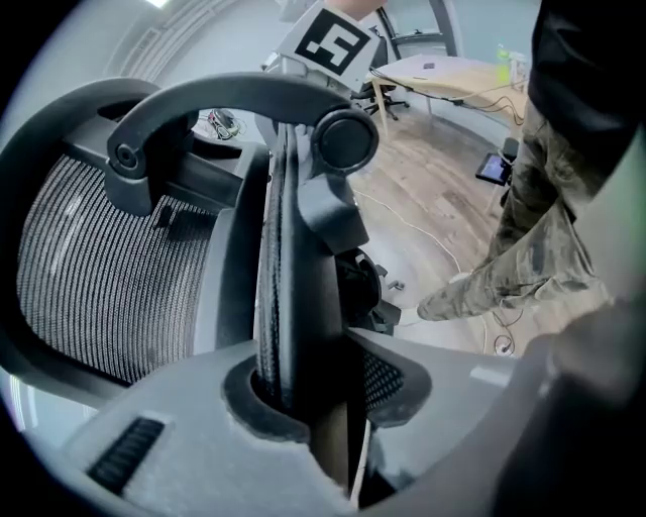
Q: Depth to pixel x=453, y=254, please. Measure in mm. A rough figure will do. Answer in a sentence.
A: The camera is separated from pixel x=453, y=254 by 799 mm.
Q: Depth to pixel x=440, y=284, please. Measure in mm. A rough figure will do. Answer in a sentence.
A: The camera is separated from pixel x=440, y=284 by 793 mm.
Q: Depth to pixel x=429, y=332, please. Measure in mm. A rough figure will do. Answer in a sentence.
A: The camera is separated from pixel x=429, y=332 by 736 mm.
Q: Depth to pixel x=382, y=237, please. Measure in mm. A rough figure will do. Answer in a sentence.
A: The camera is separated from pixel x=382, y=237 by 1095 mm.
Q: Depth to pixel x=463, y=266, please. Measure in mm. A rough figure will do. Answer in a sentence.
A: The camera is separated from pixel x=463, y=266 by 746 mm.
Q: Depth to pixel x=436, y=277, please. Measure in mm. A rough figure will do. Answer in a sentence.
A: The camera is separated from pixel x=436, y=277 by 819 mm.
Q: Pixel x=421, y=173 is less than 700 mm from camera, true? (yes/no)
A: No.
